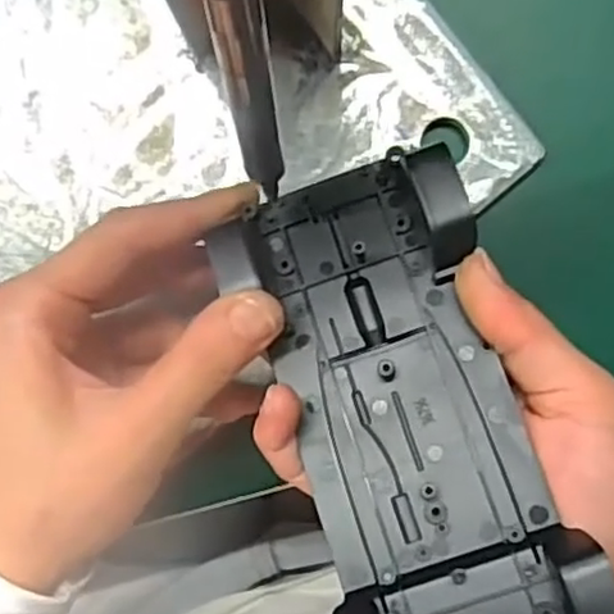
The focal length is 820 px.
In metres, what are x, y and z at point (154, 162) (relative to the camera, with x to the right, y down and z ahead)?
(-0.058, -0.055, 0.322)

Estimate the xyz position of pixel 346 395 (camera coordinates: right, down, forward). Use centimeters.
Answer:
(1.2, 2.8, 25.6)

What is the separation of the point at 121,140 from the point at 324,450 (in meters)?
0.148

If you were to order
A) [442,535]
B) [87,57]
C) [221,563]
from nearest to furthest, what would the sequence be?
1. [442,535]
2. [87,57]
3. [221,563]

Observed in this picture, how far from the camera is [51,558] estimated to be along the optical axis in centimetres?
24.9

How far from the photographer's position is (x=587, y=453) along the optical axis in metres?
0.241

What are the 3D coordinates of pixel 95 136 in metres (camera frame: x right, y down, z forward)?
(-0.080, -0.064, 0.322)

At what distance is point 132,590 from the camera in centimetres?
44.7

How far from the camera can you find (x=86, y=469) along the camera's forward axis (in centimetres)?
24.3

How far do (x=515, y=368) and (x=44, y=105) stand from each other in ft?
0.665

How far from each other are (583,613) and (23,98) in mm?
267

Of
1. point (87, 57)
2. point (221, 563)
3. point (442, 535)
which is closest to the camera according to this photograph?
point (442, 535)

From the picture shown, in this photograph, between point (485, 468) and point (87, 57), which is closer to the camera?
point (485, 468)

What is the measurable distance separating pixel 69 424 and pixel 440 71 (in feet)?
0.614

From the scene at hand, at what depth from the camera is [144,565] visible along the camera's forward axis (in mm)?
470

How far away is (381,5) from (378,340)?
13.4 cm

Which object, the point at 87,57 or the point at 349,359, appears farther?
the point at 87,57

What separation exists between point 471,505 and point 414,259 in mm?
80

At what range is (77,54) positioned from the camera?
0.321 metres

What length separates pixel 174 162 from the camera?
1.057ft

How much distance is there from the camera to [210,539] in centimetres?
47.4

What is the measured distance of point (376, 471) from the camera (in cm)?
24.9

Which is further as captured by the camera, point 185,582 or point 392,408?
point 185,582
